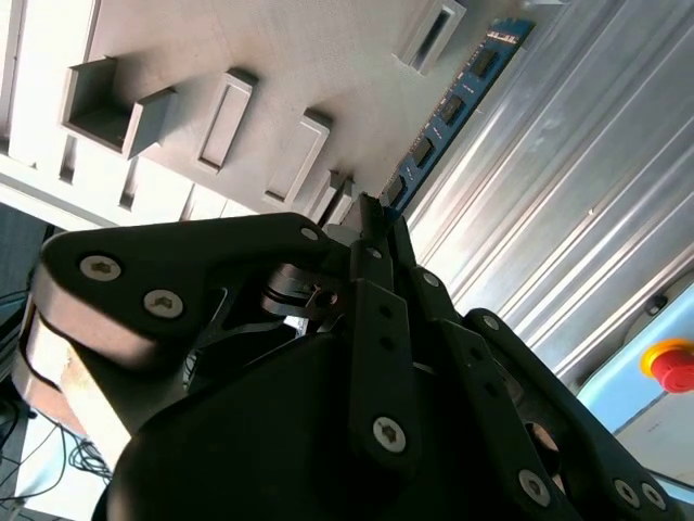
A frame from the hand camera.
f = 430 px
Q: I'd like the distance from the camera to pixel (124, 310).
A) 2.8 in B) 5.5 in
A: A
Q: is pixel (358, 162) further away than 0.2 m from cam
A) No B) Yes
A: B
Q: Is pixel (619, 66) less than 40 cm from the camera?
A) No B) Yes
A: B
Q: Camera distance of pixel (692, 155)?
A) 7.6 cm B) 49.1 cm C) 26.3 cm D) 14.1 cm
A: C
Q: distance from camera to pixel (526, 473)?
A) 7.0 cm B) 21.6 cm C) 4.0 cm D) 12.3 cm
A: A
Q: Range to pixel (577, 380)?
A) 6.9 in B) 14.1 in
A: B
